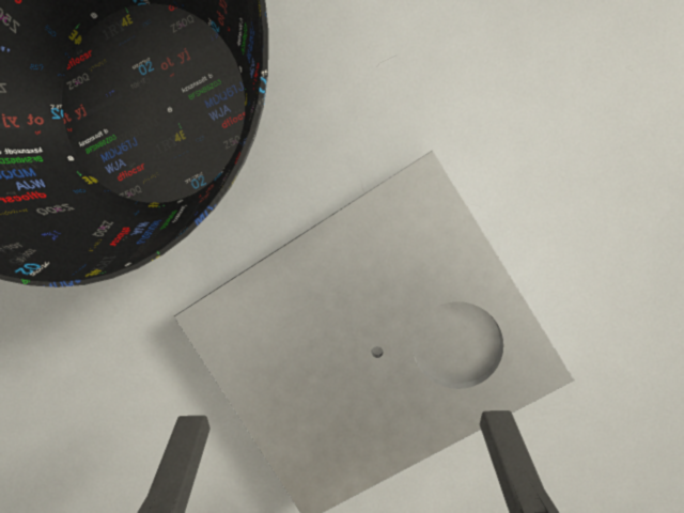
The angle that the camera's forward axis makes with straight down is 8 deg.
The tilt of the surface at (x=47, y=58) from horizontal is 63 deg.
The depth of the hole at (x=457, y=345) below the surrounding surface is 0.2in.
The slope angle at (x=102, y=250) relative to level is 67 deg.
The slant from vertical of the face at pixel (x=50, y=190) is 25 deg.
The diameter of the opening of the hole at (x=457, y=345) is 1.4in.
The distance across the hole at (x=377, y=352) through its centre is 0.2in.
